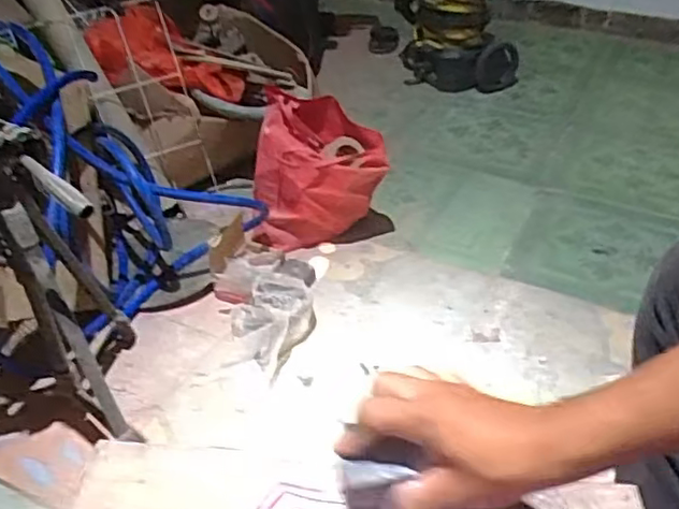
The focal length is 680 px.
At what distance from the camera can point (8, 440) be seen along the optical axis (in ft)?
3.532

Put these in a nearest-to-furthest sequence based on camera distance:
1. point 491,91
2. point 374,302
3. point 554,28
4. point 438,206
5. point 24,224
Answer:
point 24,224 → point 374,302 → point 438,206 → point 491,91 → point 554,28

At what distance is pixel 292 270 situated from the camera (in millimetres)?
1327

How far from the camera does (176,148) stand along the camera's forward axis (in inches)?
56.93

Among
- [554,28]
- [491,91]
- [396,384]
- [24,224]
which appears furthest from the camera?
[554,28]

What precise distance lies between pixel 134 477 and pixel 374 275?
34.31 inches

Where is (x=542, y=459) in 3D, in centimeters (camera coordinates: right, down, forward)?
(12.1, 12.2, 40.3)

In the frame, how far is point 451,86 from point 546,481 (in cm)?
175.9

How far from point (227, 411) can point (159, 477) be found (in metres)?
0.552

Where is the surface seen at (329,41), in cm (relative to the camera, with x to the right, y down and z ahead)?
(-3.5, -74.0, 235.0)

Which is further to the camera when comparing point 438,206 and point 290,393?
point 438,206

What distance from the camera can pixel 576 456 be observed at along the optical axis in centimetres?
39.5

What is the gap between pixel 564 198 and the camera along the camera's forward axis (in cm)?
158.5

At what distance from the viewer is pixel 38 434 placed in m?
1.080

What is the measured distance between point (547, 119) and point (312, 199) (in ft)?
2.837

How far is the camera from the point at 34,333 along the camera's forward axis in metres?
1.051

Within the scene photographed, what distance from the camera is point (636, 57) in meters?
2.203

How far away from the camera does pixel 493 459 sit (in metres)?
0.412

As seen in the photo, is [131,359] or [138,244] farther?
[138,244]

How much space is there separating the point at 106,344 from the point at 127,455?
676mm

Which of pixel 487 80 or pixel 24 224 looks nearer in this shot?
pixel 24 224

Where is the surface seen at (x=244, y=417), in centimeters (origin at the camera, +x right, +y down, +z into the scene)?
(-15.3, 26.3, 109.7)

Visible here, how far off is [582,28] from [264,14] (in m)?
1.146
